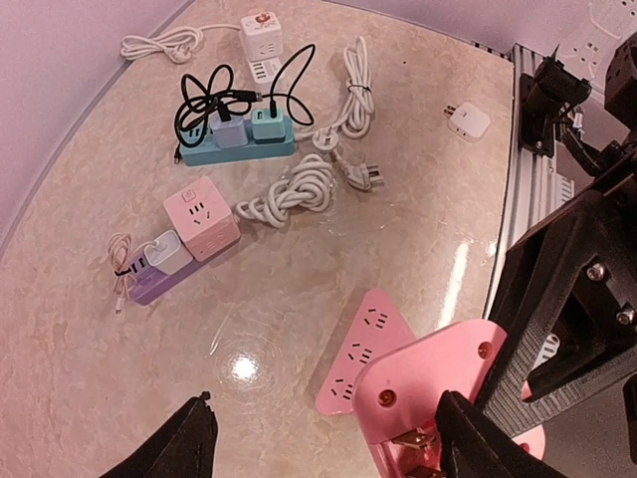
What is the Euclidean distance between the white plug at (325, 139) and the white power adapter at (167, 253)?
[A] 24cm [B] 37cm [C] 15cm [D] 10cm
A
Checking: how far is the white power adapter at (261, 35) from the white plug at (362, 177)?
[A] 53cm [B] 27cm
B
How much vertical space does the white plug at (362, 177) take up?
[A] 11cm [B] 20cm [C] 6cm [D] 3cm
D
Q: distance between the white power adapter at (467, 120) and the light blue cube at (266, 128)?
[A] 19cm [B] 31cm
B
